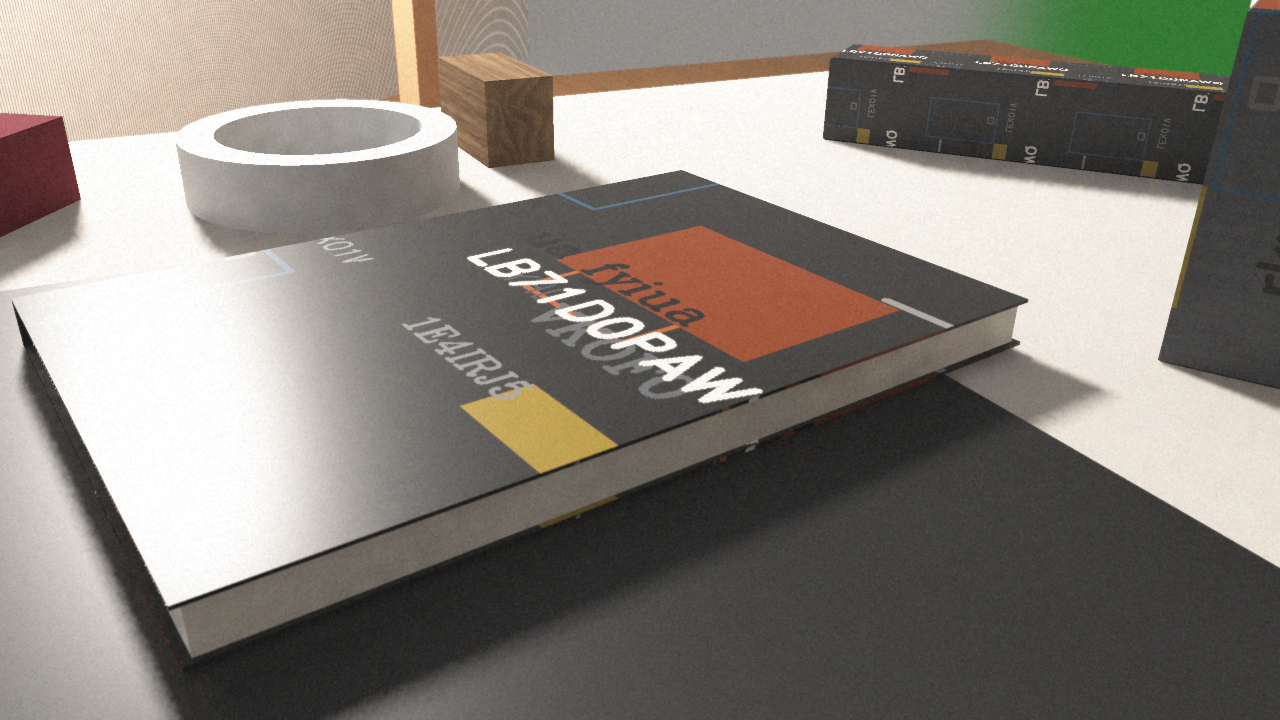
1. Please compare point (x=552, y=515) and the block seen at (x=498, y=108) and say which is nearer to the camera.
point (x=552, y=515)
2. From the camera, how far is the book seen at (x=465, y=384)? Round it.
0.23 metres
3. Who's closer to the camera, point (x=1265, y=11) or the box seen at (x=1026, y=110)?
point (x=1265, y=11)
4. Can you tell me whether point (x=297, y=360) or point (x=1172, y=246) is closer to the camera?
point (x=297, y=360)
